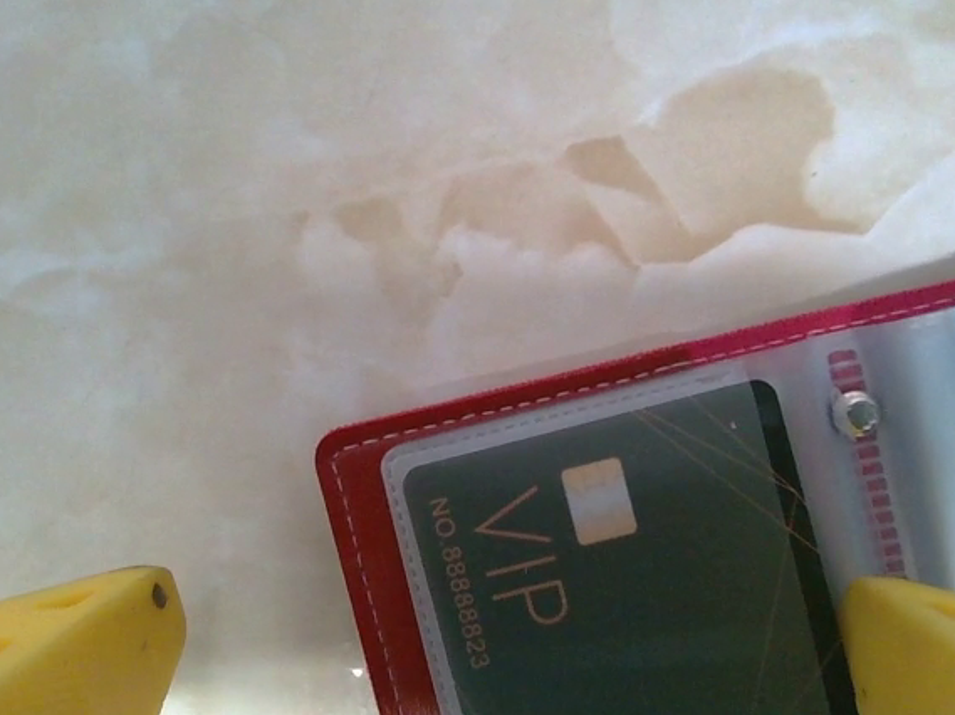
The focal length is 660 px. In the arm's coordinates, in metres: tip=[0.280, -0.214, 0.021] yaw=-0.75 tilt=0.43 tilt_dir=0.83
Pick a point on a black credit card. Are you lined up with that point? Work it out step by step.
Black credit card: at (650, 594)
Going straight down, the gripper lands at: (508, 605)
Gap right in the image ≈ 0.020 m
Gap up in the image ≈ 0.004 m
Image right, in the arm's axes = (cos(yaw), sin(yaw)) = (cos(-0.75), sin(-0.75)) = (0.732, -0.682)
Image up, in the arm's axes = (-sin(yaw), cos(yaw)) = (0.682, 0.732)
Move = gap right · image right + gap up · image up = 0.020 · (0.732, -0.682) + 0.004 · (0.682, 0.732) = (0.017, -0.011) m
New position = tip + move = (0.280, -0.214) + (0.017, -0.011) = (0.297, -0.225) m
Distance to move = √(0.017² + (-0.011)²) = 0.02025 m
Lined up (within 0.02 m)? 0.02025 ≥ 0.02, so no
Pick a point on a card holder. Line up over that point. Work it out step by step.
Card holder: at (368, 544)
Going straight down, the gripper lands at: (508, 605)
Gap right in the image ≈ -0.019 m
Gap up in the image ≈ 0.009 m
Image right, in the arm's axes = (cos(yaw), sin(yaw)) = (cos(-0.75), sin(-0.75)) = (0.732, -0.682)
Image up, in the arm's axes = (-sin(yaw), cos(yaw)) = (0.682, 0.732)
Move = gap right · image right + gap up · image up = -0.019 · (0.732, -0.682) + 0.009 · (0.682, 0.732) = (-0.008, 0.020) m
New position = tip + move = (0.280, -0.214) + (-0.008, 0.020) = (0.272, -0.194) m
Distance to move = √((-0.008)² + 0.020²) = 0.022 m
Already lined up (within 0.02 m)? 0.022 ≥ 0.02, so no
